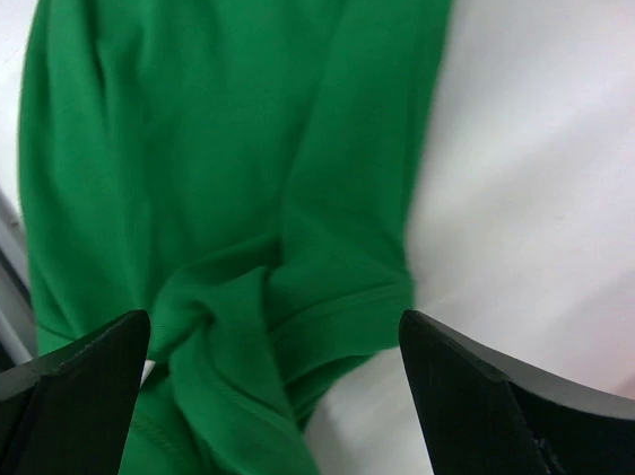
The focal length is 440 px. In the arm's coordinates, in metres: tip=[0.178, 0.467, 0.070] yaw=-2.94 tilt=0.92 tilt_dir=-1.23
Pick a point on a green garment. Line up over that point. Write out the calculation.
Green garment: at (222, 138)
Where the gripper would land: (272, 321)
Offset right in the image ~ -0.030 m
Offset up in the image ~ 0.078 m
Image right, in the arm's axes = (cos(yaw), sin(yaw)) = (cos(-2.94), sin(-2.94)) = (-0.980, -0.200)
Image up, in the arm's axes = (-sin(yaw), cos(yaw)) = (0.200, -0.980)
Move = offset right * image right + offset up * image up = -0.030 * (-0.980, -0.200) + 0.078 * (0.200, -0.980) = (0.045, -0.070) m
New position = tip + move = (0.178, 0.467) + (0.045, -0.070) = (0.223, 0.397) m
Distance to move = sqrt(0.045**2 + (-0.070)**2) = 0.083 m
Lined up before moving (within 0.02 m)? 0.083 >= 0.02, so no
